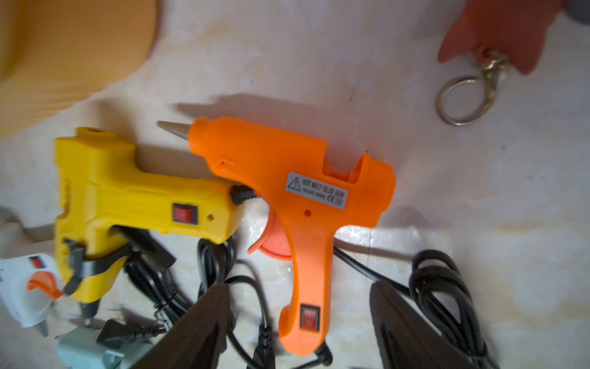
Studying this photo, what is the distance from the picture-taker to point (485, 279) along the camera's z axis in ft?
0.395

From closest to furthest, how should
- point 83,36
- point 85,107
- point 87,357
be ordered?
point 83,36 < point 85,107 < point 87,357

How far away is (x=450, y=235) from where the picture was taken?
11.7cm

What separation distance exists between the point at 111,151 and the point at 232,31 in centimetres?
9.4

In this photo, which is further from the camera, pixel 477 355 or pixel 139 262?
pixel 139 262

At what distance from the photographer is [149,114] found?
0.134m

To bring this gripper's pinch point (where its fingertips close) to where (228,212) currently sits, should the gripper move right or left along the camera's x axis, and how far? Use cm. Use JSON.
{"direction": "left", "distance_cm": 3.9}

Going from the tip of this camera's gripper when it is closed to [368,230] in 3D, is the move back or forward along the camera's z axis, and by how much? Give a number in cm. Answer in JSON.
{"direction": "forward", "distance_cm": 3.3}

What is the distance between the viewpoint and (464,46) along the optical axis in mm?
78

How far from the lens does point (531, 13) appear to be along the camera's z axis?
6.6 centimetres

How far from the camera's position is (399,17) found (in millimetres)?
92

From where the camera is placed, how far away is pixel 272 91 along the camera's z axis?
0.370 ft

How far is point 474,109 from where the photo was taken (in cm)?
9.6

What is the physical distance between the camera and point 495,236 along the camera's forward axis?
11.2 centimetres

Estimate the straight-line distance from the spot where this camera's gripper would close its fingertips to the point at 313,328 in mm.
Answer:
29

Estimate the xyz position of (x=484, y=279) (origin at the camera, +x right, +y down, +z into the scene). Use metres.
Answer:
(0.110, 0.053, 0.121)

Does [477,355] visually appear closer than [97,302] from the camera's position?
Yes

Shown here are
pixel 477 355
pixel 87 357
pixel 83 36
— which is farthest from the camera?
pixel 87 357

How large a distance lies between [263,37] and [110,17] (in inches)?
2.66

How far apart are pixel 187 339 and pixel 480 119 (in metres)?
0.148

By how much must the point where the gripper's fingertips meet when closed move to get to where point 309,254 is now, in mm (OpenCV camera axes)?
(6, -17, 7)

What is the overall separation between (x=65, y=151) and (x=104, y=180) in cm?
2.7

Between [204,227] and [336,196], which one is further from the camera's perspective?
[204,227]

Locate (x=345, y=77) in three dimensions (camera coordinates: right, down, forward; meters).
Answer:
(0.025, -0.049, 0.103)

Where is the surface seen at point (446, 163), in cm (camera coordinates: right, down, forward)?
(7.7, -0.9, 10.6)

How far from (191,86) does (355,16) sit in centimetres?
9.4

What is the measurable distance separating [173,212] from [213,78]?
7.5 centimetres
